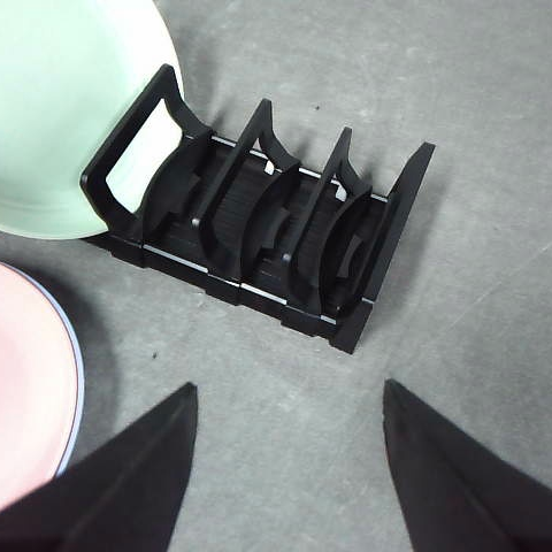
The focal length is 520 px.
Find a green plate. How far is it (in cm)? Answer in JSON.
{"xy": [25, 83], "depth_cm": 32.3}
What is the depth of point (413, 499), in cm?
10.0
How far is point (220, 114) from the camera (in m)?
0.423
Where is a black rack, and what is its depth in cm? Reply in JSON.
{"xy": [292, 242], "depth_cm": 28.6}
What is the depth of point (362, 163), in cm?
40.7
